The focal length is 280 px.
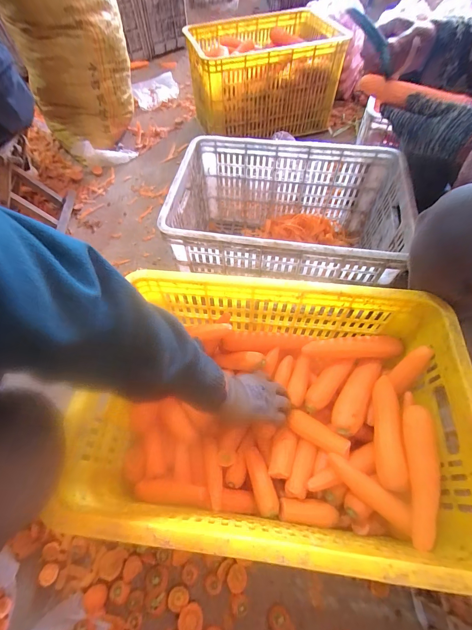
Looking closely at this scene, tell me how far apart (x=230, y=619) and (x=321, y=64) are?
1605 millimetres

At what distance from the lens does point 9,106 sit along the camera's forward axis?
722mm

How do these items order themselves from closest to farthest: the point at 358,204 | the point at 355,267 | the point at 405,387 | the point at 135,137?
the point at 405,387, the point at 355,267, the point at 358,204, the point at 135,137

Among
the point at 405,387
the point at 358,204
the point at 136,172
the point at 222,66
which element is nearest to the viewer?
the point at 405,387

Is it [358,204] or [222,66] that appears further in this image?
[222,66]

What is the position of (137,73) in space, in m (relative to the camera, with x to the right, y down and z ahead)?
(-0.638, -1.569, 1.847)

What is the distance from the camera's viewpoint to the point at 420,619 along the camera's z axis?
18.91 inches

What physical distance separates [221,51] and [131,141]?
55.5cm

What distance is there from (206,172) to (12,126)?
1.681 ft

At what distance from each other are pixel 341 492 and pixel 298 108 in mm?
1315

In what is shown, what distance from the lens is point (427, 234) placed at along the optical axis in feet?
1.395

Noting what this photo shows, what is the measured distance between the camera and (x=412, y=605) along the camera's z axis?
49.3cm

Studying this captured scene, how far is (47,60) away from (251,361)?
1.365m

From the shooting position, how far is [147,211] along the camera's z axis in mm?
1054

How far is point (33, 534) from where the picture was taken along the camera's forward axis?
52.6cm

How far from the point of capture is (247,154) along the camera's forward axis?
777mm

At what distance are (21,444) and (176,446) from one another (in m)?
0.328

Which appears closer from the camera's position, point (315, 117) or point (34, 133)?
point (315, 117)

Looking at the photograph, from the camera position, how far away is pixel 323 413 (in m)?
0.519

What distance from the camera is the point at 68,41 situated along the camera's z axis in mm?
1022

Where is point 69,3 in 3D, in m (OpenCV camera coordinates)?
(-0.575, -1.074, 0.983)

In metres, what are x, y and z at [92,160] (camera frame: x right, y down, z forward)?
(-0.607, -0.653, 1.196)
